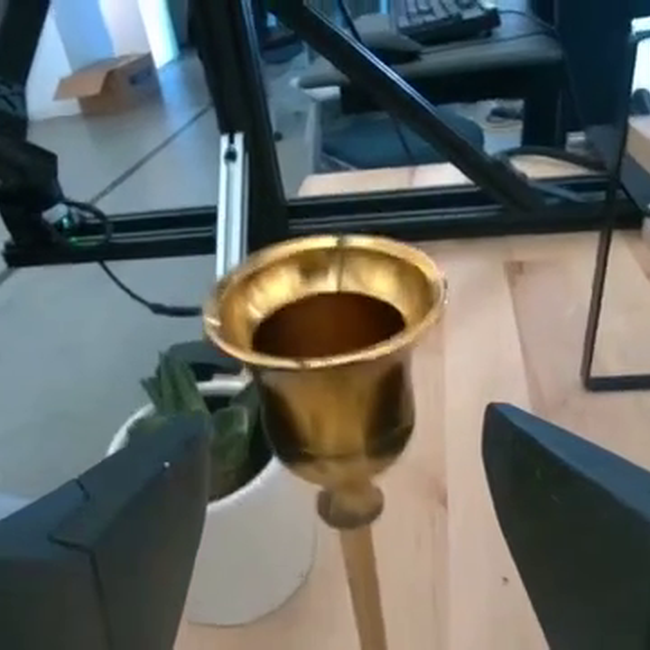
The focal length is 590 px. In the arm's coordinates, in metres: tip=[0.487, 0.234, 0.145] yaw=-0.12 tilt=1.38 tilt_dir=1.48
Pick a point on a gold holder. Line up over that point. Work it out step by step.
Gold holder: at (322, 313)
Where the gripper would land: (354, 429)
Offset right in the image ≈ -0.003 m
Offset up in the image ≈ -0.001 m
Image right, in the arm's axes = (cos(yaw), sin(yaw)) = (cos(-0.12), sin(-0.12)) = (0.993, -0.120)
Image up, in the arm's axes = (-sin(yaw), cos(yaw)) = (0.120, 0.993)
Move = offset right · image right + offset up · image up = -0.003 · (0.993, -0.120) + (-0.001) · (0.120, 0.993) = (-0.003, -0.001) m
Target = tip + move = (0.487, 0.234) + (-0.003, -0.001) = (0.484, 0.233) m
Length of the move = √((-0.003)² + (-0.001)²) = 0.003 m
Lined up to begin with (within 0.02 m)? 0.003 < 0.02, so yes
